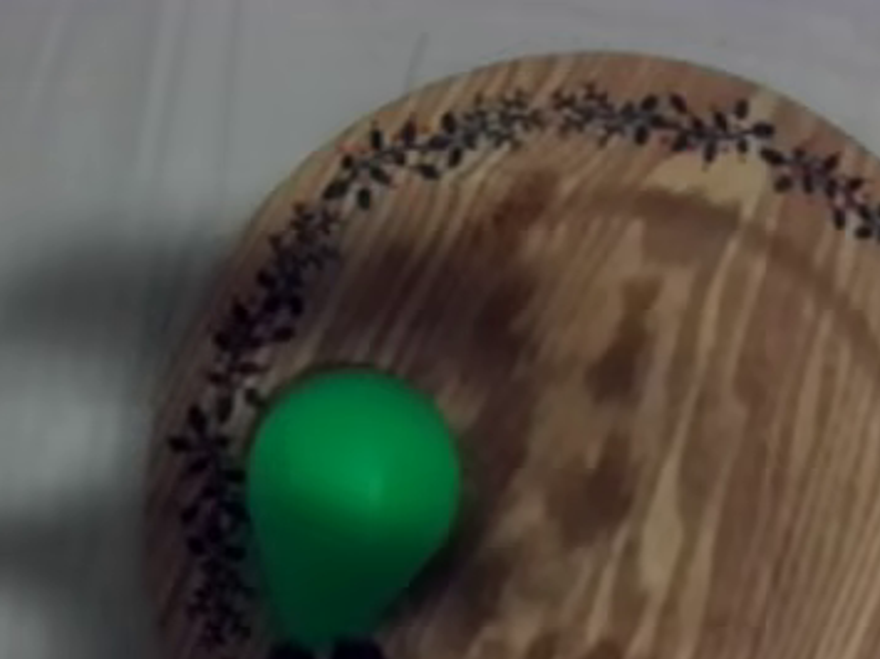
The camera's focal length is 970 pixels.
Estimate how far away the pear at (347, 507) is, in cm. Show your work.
Real size: about 5.8 cm
Edge pixels: (246, 507), (457, 507)
Size in pixels = 457 - 246 = 211 px
Distance from the camera = focal length * real size / size in pixels = 970 * 5.8 / 211 = 26.7 cm
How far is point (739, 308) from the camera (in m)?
0.30
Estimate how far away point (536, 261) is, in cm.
30.5
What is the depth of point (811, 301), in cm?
29.7
